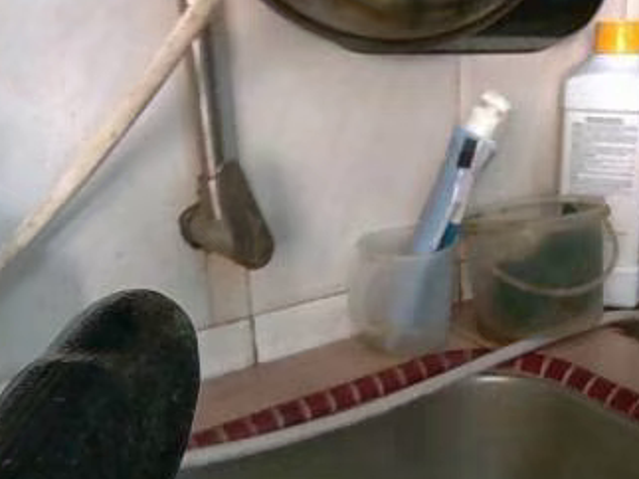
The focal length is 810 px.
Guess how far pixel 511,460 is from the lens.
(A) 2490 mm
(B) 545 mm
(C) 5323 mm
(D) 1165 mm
(B) 545 mm
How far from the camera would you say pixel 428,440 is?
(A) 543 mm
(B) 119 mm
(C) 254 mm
(A) 543 mm
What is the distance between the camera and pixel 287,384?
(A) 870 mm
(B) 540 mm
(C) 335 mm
(B) 540 mm
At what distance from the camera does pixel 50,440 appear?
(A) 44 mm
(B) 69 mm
(B) 69 mm
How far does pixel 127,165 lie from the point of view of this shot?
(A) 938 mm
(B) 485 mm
(B) 485 mm
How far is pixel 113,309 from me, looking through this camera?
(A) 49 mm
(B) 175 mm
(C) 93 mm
(C) 93 mm
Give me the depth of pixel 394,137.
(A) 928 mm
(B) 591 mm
(B) 591 mm
